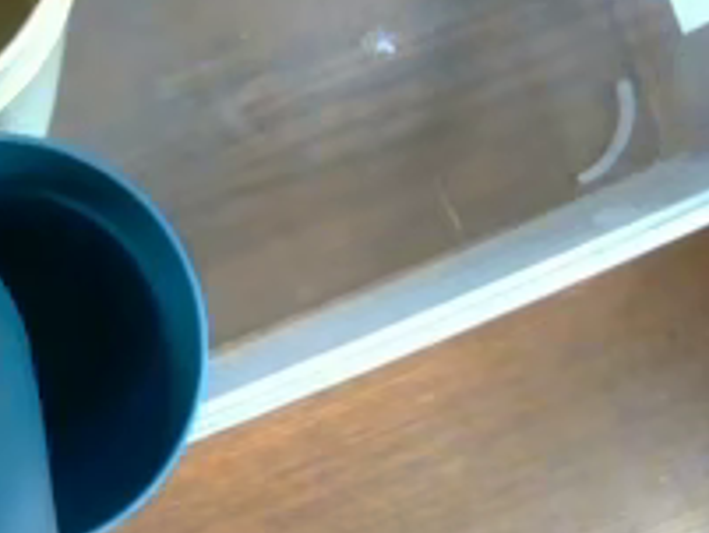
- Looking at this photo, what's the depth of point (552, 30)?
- 448 mm
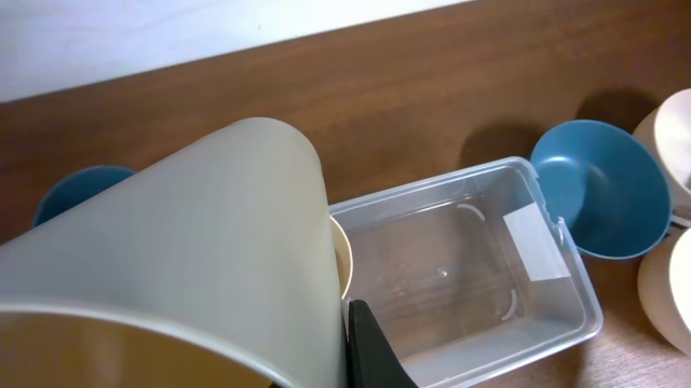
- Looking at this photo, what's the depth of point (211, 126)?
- 464 mm
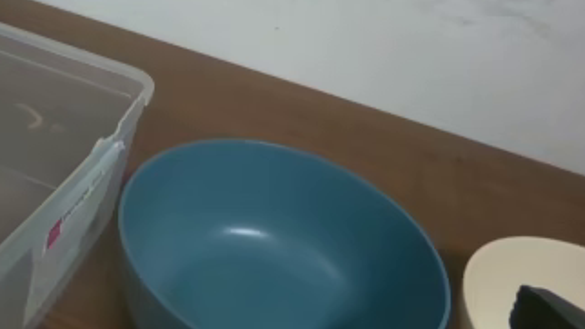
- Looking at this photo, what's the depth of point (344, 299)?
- 366 mm
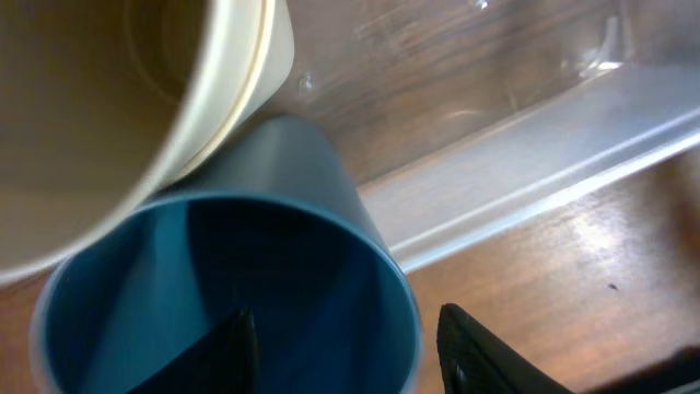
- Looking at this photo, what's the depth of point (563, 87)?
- 241 mm
